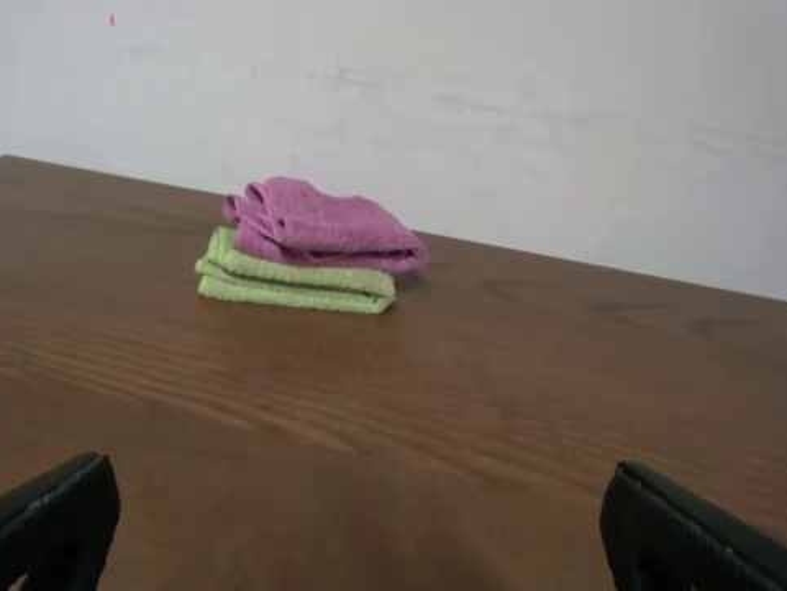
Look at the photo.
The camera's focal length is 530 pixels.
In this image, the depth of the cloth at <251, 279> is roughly 43.8cm.
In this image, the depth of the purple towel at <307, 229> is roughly 42.0cm.
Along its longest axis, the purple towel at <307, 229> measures 16.9cm.
